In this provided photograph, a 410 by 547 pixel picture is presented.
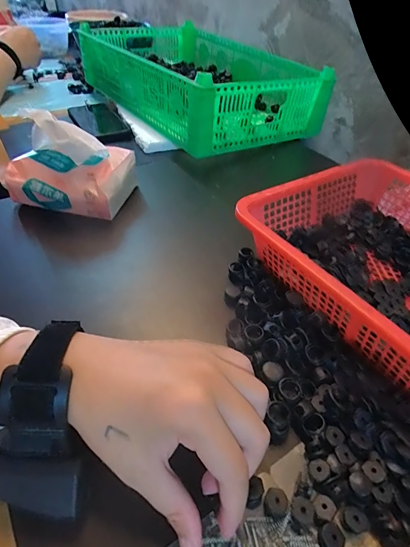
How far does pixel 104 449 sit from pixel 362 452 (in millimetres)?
167

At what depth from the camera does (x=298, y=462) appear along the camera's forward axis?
23.1 centimetres

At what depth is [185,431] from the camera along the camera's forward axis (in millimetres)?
173

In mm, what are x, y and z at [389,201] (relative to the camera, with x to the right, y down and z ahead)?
(221, -87, 407)

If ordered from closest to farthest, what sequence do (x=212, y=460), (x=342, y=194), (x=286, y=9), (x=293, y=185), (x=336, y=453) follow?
(x=212, y=460)
(x=336, y=453)
(x=293, y=185)
(x=342, y=194)
(x=286, y=9)

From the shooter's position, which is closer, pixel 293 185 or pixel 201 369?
pixel 201 369

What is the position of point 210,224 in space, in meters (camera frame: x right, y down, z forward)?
(0.007, -0.060, 0.419)

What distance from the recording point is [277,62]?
0.684 metres

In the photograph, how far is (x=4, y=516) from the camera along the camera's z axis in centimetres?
19.9

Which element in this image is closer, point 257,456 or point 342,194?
point 257,456

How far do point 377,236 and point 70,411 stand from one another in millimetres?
358

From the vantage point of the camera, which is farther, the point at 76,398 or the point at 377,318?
the point at 377,318

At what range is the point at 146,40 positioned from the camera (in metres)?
0.814

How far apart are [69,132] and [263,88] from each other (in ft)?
0.993

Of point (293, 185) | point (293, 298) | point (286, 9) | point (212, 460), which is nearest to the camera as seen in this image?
point (212, 460)

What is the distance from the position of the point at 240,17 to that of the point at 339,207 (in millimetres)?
648

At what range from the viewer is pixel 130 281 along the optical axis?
0.348 meters

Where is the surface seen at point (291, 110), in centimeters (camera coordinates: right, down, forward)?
(14.9, -28.0, 58.4)

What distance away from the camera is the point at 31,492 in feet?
0.623

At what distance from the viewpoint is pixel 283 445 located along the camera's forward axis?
0.238 meters

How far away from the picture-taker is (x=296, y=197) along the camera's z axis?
0.362 metres

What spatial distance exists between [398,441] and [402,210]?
282mm

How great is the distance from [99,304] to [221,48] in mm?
718
